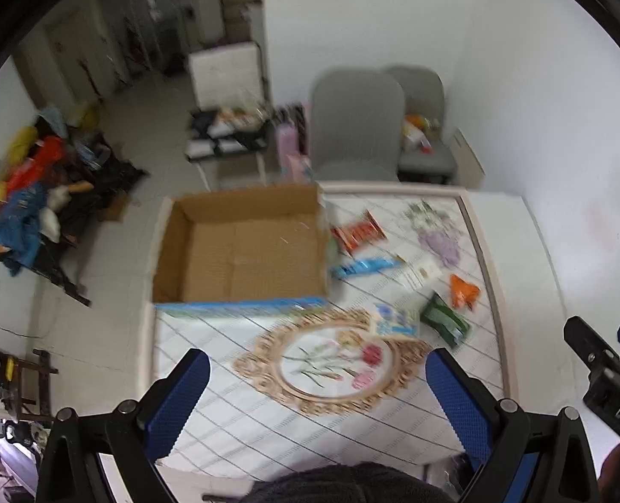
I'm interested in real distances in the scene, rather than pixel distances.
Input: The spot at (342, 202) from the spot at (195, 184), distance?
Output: About 131.2cm
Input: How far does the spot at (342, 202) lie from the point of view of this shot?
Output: About 59.7cm
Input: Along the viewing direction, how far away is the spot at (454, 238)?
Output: About 55.7cm
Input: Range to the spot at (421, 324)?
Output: About 46.8cm
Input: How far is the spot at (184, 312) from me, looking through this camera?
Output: About 44.0cm
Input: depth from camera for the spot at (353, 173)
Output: About 100.4cm
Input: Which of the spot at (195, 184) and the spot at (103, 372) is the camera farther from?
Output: The spot at (195, 184)
